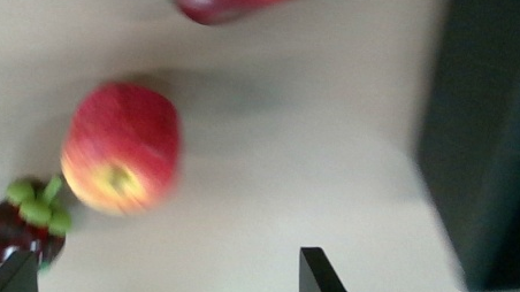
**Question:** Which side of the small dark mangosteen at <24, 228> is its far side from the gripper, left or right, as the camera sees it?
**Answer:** left

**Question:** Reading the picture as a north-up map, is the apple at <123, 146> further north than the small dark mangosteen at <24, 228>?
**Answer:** yes

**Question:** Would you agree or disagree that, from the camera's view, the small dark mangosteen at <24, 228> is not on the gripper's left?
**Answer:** disagree

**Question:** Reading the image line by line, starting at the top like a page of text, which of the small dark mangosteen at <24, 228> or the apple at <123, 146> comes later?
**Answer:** the small dark mangosteen

